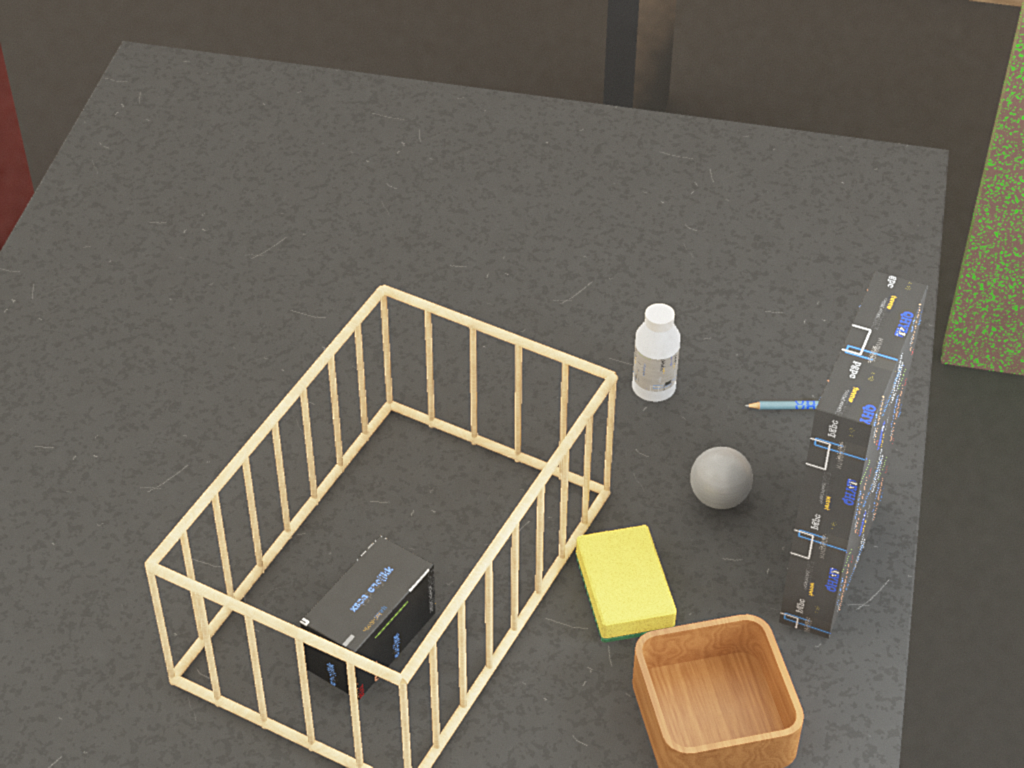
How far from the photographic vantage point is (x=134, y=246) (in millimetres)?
2261

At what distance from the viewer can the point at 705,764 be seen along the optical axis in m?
1.739

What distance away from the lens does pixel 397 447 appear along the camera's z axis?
2044 millimetres

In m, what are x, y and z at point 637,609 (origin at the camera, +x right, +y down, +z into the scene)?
(0.121, 0.217, 1.860)

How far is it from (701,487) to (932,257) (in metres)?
0.492

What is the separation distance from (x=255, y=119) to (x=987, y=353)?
4.928 ft

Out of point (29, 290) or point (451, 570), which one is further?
point (29, 290)

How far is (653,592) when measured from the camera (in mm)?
1874

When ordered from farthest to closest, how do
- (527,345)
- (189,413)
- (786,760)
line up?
(189,413) > (527,345) > (786,760)

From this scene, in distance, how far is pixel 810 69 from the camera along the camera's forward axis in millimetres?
3987

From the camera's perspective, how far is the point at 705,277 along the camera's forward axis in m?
2.229

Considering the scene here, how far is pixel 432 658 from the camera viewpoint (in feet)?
5.487

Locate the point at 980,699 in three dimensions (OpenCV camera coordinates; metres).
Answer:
(0.704, 0.474, 2.910)

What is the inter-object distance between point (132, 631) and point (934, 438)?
1.776 meters

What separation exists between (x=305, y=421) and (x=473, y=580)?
0.296 metres

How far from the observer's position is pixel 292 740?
1785mm

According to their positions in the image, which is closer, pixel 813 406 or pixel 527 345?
pixel 527 345
